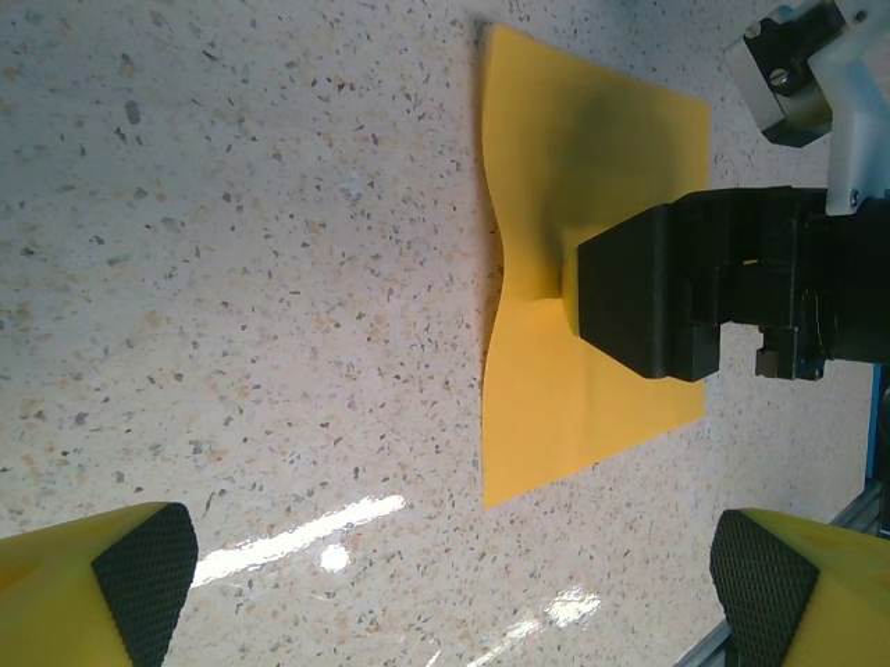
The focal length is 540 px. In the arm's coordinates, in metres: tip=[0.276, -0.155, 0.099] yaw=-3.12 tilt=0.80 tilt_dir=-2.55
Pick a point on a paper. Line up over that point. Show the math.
Paper: at (588, 146)
Spot straight below the gripper: (256, 429)
Offset right in the image ≈ 0.156 m
Offset up in the image ≈ 0.110 m
Image right, in the arm's axes = (cos(yaw), sin(yaw)) = (cos(-3.12), sin(-3.12)) = (-1.000, -0.022)
Image up, in the arm's axes = (-sin(yaw), cos(yaw)) = (0.022, -1.000)
Move = offset right * image right + offset up * image up = 0.156 * (-1.000, -0.022) + 0.110 * (0.022, -1.000) = (-0.154, -0.113) m
New position = tip + move = (0.276, -0.155) + (-0.154, -0.113) = (0.122, -0.268) m
Distance to move = sqrt((-0.154)^2 + (-0.113)^2) = 0.191 m
Lined up before the move (within 0.02 m)? 0.191 >= 0.02, so no
